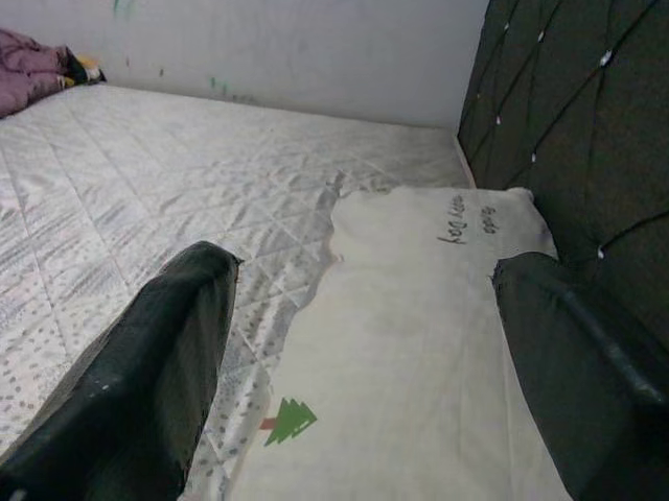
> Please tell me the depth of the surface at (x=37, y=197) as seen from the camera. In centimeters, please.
The camera is 78.9 cm from the surface at (x=37, y=197).
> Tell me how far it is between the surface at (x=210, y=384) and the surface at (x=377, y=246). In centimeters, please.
It comes to 40.5 cm.
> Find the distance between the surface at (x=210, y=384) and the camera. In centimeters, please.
8.7 cm.
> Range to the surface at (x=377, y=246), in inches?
Approximately 19.0 in.
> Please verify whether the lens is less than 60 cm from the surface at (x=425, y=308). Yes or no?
yes
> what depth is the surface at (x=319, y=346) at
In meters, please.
The camera is 0.391 m from the surface at (x=319, y=346).
